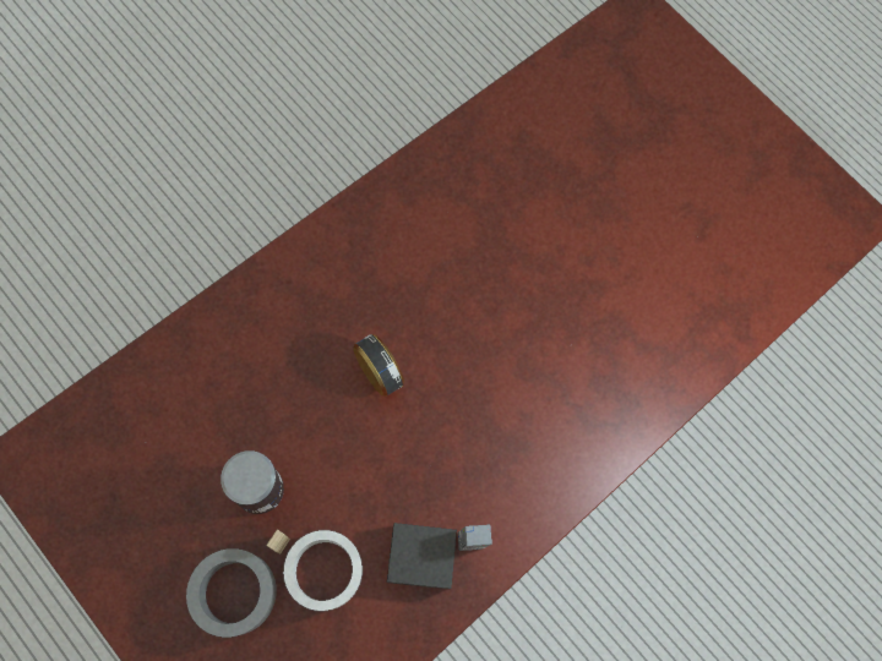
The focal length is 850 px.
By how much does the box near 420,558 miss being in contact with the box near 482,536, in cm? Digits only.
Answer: 0.6
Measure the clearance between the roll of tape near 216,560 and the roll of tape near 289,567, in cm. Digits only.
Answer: 1.6
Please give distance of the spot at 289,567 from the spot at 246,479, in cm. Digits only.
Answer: 13.5
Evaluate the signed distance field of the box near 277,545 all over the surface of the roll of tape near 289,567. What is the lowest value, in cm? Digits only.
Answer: 1.3
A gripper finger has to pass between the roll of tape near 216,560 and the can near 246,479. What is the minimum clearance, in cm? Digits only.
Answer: 5.0
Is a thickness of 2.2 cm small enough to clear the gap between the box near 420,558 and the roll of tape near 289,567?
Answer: yes
